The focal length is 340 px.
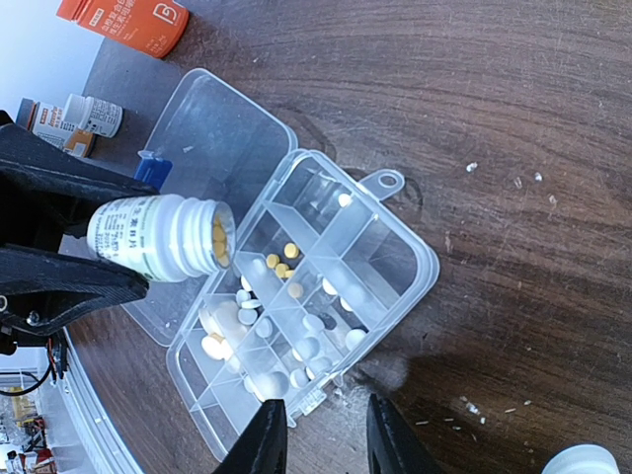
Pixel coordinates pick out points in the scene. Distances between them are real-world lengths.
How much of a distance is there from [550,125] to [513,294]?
0.053m

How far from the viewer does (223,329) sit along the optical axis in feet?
0.421

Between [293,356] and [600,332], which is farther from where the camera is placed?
[293,356]

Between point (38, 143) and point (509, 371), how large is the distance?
0.183m

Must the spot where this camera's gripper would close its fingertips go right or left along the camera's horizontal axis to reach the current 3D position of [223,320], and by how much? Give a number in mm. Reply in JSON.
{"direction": "left", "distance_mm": 42}

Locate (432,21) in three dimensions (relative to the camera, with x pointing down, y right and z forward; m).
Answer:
(-0.083, 0.043, 0.107)

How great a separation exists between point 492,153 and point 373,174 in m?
0.039

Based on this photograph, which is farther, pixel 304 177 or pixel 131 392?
pixel 131 392

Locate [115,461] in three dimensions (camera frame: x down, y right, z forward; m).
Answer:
(0.229, -0.207, 0.239)

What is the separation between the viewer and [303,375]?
11.7 centimetres

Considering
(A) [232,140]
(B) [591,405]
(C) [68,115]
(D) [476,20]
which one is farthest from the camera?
(C) [68,115]

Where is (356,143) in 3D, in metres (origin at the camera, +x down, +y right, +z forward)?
(-0.034, 0.013, 0.122)

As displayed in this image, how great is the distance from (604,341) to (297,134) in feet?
0.446

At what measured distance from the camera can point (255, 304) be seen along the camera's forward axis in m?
0.134

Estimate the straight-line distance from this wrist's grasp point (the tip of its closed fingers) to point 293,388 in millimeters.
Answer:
26

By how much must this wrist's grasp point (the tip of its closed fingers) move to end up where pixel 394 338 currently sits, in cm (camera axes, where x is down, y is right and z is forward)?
(-2.1, 2.2, 1.3)

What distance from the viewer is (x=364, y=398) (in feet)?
0.354

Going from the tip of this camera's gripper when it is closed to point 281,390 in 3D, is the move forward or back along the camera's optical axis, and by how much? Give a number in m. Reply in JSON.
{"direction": "forward", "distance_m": 0.024}

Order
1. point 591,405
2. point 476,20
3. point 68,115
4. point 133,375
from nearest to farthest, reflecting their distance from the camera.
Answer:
point 591,405
point 476,20
point 133,375
point 68,115

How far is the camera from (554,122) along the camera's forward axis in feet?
0.266

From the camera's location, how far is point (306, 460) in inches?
4.63

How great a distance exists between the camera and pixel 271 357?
0.121m

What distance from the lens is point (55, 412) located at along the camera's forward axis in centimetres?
41.3

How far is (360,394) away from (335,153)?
0.295ft

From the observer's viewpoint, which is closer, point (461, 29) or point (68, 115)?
point (461, 29)

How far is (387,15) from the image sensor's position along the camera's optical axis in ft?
0.391

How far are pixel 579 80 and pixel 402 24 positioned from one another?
0.072 meters
